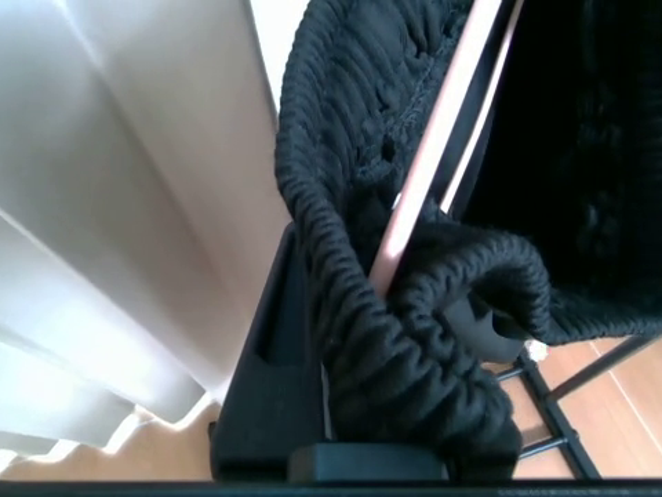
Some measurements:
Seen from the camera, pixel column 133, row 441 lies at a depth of one hundred eight centimetres.
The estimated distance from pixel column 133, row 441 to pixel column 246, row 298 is seventy centimetres.
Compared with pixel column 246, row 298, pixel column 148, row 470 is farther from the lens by forty centimetres.
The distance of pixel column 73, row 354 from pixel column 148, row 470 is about fifty-eight centimetres.
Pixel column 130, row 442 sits one hundred eight centimetres from the camera.
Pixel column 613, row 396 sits one hundred nine centimetres from the camera.
